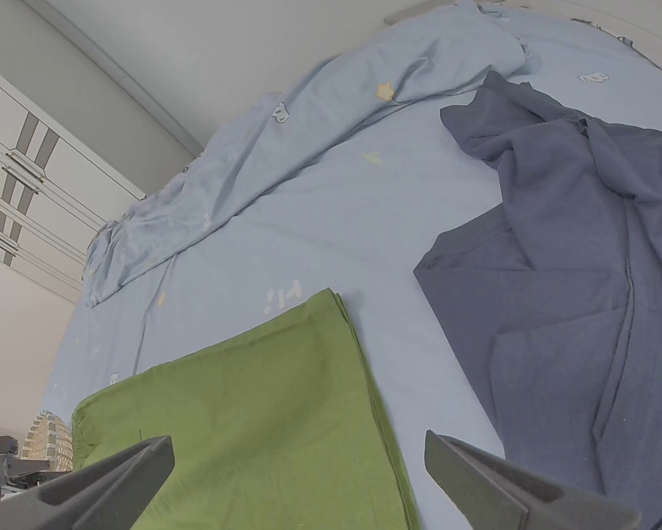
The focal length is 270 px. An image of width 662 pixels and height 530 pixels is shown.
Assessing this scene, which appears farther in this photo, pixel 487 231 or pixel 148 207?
pixel 148 207

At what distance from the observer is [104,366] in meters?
0.433

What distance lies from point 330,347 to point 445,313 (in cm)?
9.7

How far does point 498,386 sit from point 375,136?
372mm

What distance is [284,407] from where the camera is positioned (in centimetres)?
19.8

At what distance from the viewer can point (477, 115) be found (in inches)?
11.62

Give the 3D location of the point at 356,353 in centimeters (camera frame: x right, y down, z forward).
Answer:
(2.2, 7.0, 20.9)

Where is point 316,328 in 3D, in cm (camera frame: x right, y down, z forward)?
(-1.2, 5.5, 23.3)

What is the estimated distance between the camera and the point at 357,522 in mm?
130

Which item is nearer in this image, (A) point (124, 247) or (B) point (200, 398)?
(B) point (200, 398)

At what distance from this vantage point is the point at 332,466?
16.1cm

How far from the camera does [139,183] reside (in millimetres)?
1024

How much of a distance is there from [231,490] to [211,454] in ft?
0.121

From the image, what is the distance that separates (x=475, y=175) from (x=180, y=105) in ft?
5.036

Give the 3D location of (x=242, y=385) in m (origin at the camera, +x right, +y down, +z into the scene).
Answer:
(-0.081, 0.111, 0.226)

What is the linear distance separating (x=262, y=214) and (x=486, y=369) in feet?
1.215

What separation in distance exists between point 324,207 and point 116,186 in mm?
1163

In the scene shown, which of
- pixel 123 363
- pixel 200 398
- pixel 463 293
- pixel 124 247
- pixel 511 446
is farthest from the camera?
pixel 124 247

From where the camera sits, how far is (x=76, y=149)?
0.801 metres

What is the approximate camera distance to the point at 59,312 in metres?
1.682

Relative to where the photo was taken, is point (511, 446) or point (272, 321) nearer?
point (511, 446)

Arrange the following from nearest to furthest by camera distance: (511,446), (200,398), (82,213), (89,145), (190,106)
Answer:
1. (511,446)
2. (200,398)
3. (89,145)
4. (82,213)
5. (190,106)

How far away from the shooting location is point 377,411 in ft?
0.591
